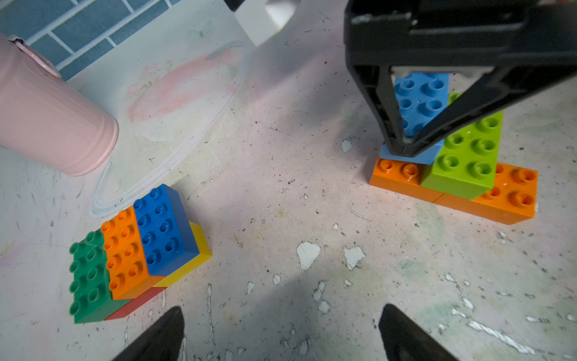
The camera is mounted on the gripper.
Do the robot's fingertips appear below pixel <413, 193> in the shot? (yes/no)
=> Yes
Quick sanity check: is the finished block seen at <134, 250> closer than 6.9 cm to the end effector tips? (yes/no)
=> No
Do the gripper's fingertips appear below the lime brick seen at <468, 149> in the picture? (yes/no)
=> Yes
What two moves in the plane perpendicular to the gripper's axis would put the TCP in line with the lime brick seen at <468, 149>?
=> 11.4 cm to the right and 5.4 cm up
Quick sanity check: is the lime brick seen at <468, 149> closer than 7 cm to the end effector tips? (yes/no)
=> No
